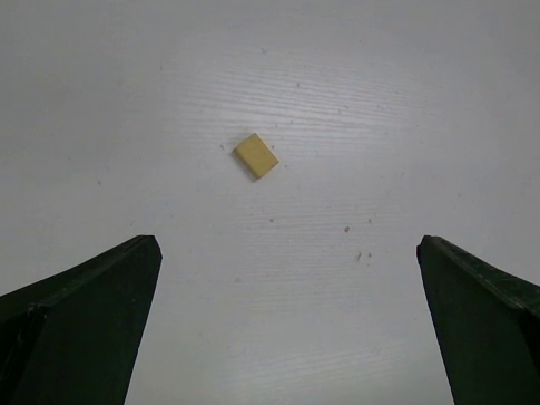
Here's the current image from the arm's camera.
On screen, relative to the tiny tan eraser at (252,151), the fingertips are lower.
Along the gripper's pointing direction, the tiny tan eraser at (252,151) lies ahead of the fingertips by 17 cm.
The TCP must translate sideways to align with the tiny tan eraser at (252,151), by 4 cm left.
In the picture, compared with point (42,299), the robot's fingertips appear higher.
